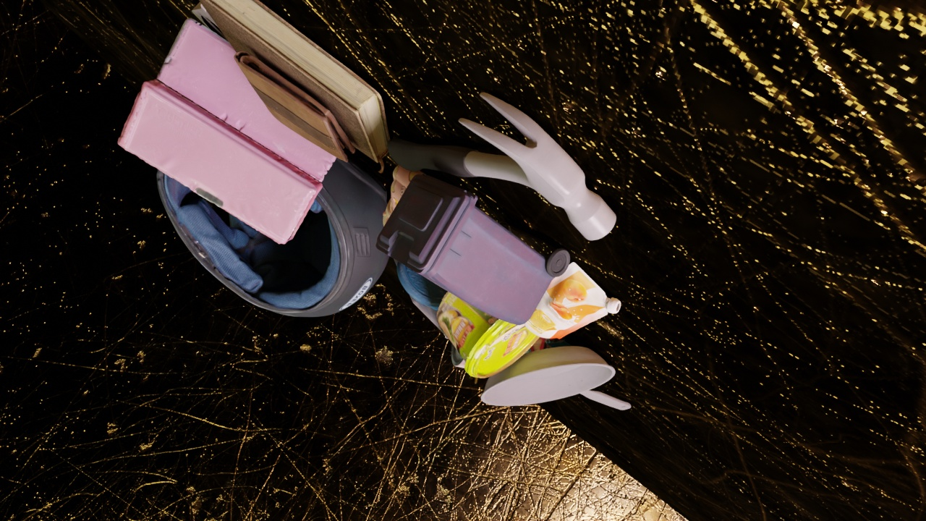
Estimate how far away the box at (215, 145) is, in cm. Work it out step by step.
Edge pixels: (145, 82), (320, 190)
Real size ~ 24.3 cm
Size in the image = sqrt((320 - 145)**2 + (190 - 82)**2) = 206 px
Focal length ~ 660 px
Distance = focal length * real size / size in the image = 660 * 24.3 / 206 = 77.9 cm
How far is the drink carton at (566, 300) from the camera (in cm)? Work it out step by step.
Edge pixels: (592, 279), (541, 338)
Real size ~ 8.3 cm
Size in the image = sqrt((592 - 541)**2 + (338 - 279)**2) = 78 px
Distance = focal length * real size / size in the image = 660 * 8.3 / 78 = 70.2 cm
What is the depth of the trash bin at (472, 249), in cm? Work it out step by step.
Edge pixels: (395, 206), (543, 294)
Real size ~ 16.2 cm
Size in the image = sqrt((543 - 395)**2 + (294 - 206)**2) = 172 px
Distance = focal length * real size / size in the image = 660 * 16.2 / 172 = 62.2 cm
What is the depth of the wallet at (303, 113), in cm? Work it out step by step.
Edge pixels: (237, 64), (356, 149)
Real size ~ 15.0 cm
Size in the image = sqrt((356 - 237)**2 + (149 - 64)**2) = 146 px
Distance = focal length * real size / size in the image = 660 * 15.0 / 146 = 67.8 cm
